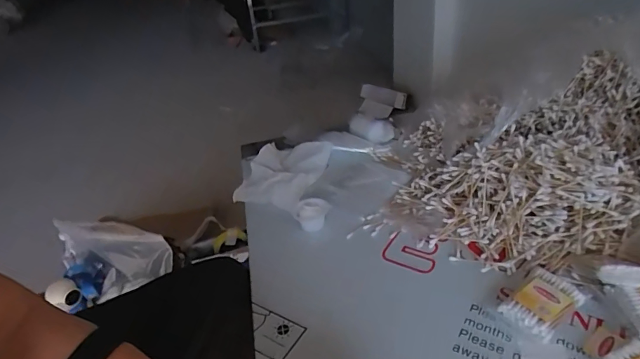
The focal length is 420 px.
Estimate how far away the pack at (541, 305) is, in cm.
44.2
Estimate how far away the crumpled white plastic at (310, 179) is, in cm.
72.2
